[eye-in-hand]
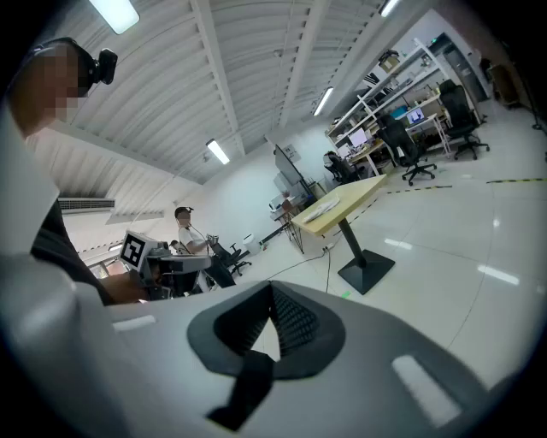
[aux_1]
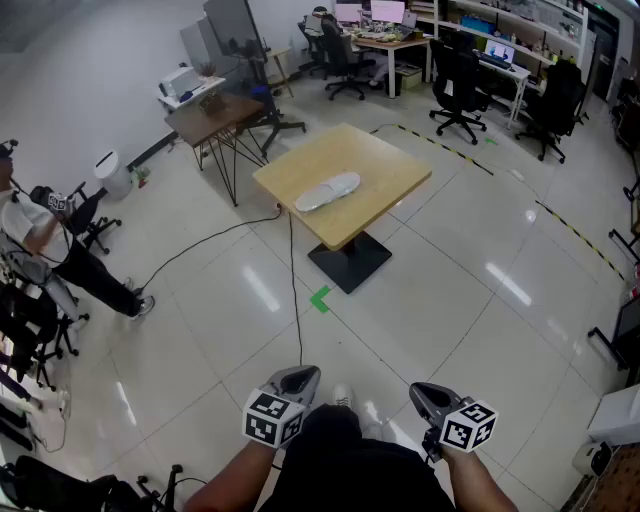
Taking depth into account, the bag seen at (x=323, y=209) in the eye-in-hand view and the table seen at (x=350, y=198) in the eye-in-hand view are 0.18 m apart.
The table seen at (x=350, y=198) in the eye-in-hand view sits 0.71 m from the camera.
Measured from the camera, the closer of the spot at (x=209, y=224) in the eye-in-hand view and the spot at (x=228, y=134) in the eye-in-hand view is the spot at (x=228, y=134) in the eye-in-hand view.
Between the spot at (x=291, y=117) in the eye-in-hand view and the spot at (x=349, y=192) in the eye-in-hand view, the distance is 4.12 m.
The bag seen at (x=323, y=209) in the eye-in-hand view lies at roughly 0.78 m from the camera.
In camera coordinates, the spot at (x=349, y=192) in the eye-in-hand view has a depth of 0.83 m.
